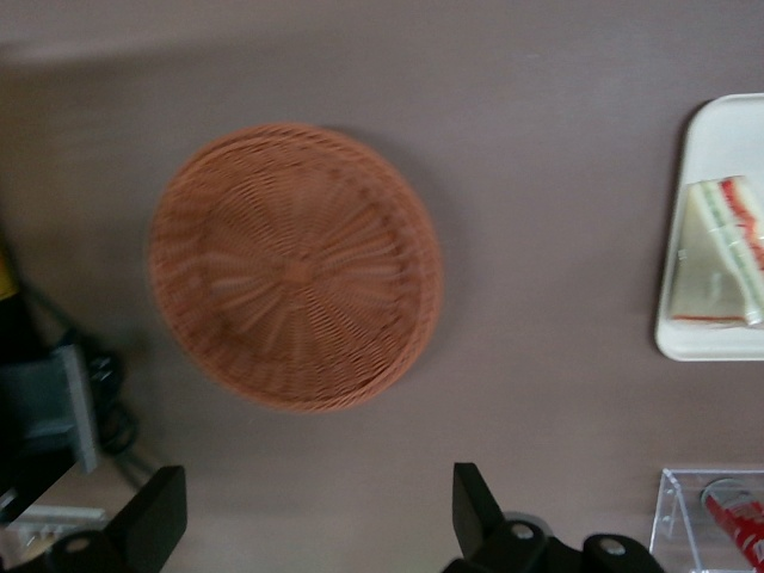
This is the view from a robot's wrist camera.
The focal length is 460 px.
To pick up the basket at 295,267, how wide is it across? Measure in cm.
approx. 29.0 cm
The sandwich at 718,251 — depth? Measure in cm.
approx. 45.1 cm
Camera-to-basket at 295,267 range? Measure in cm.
approx. 49.6 cm
